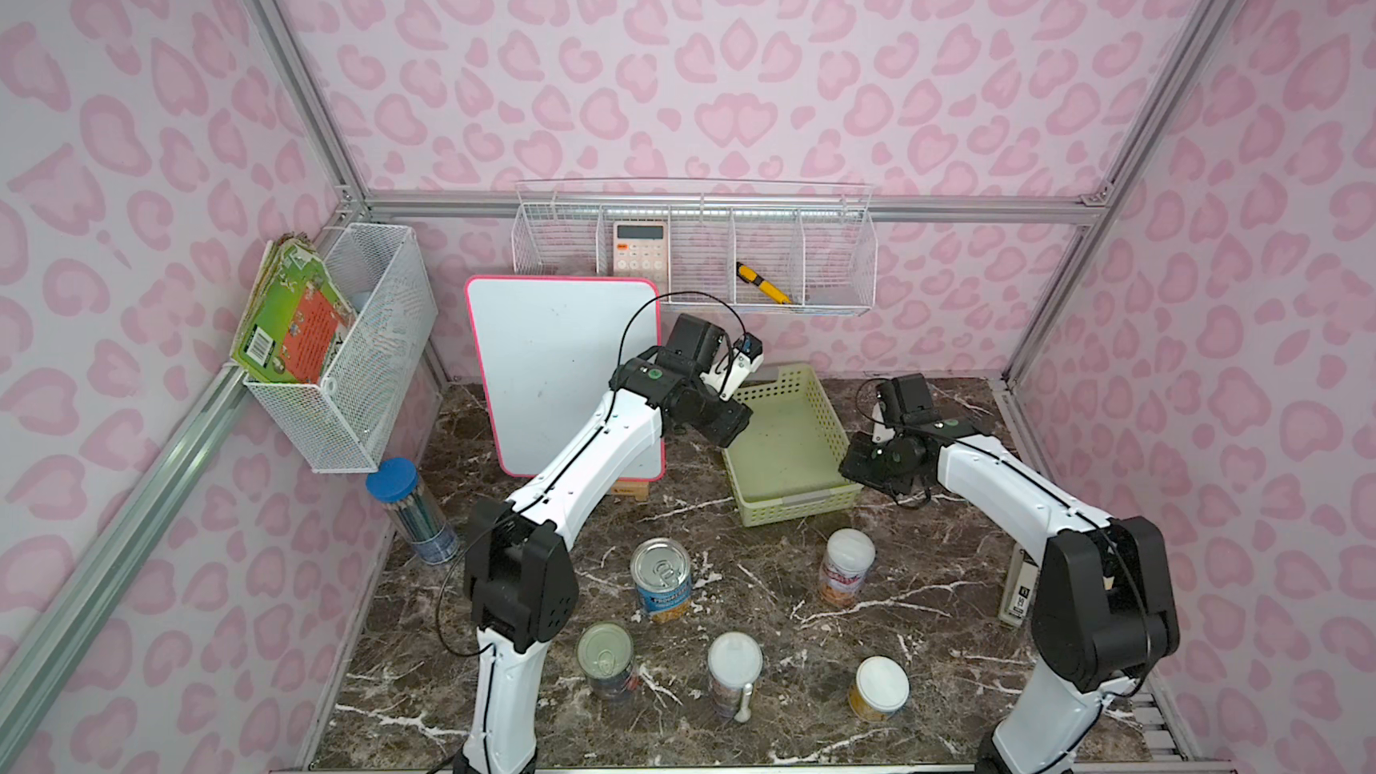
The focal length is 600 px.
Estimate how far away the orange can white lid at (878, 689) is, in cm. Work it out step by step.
Endpoints: (847, 689), (910, 689)
Physical size ≈ 8.0 cm
Size in pixels = 910 − 847 = 63 px
Depth = focal length × physical size ÷ size in pixels = 600 × 8.0 ÷ 63 = 76.2 cm
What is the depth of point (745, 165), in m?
0.94
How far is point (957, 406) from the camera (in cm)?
119.0
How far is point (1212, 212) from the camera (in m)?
0.81
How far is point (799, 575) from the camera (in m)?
0.95
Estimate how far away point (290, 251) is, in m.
0.72
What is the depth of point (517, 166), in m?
0.94
